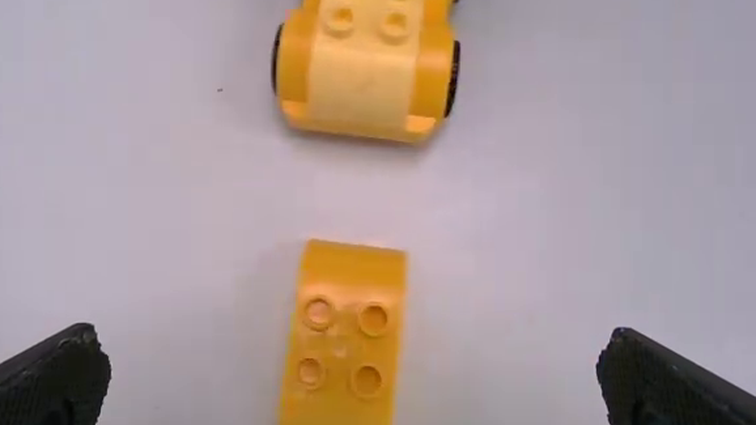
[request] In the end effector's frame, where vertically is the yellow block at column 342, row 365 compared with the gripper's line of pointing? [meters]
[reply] 0.038 meters down
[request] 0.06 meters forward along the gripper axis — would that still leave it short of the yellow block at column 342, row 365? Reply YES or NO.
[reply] NO
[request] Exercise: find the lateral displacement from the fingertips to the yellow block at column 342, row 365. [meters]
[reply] 0.002 meters to the left
